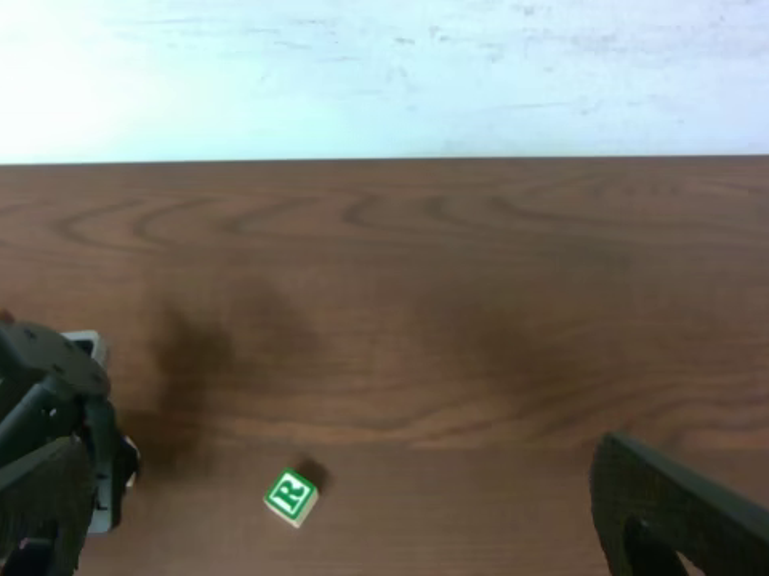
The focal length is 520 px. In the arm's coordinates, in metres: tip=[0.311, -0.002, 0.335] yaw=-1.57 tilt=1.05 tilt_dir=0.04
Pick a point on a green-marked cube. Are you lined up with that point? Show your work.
Green-marked cube: pixel (290, 498)
Where the gripper would land if it went straight down: below the image
Error right in the image ≈ -0.052 m
Error up in the image ≈ 0.072 m
Image right, in the arm's axes = (cos(yaw), sin(yaw)) = (cos(-1.57), sin(-1.57)) = (0.001, -1.000)
Image up, in the arm's axes = (-sin(yaw), cos(yaw)) = (1.000, 0.001)
Move = error right × image right + error up × image up = -0.052 × (0.001, -1.000) + 0.072 × (1.000, 0.001) = (0.072, 0.052) m
New position = tip + move = (0.311, -0.002) + (0.072, 0.052) = (0.383, 0.050) m
Distance to move = √(0.072² + 0.052²) = 0.089 m
Lined up (within 0.02 m)? 0.089 ≥ 0.02, so no
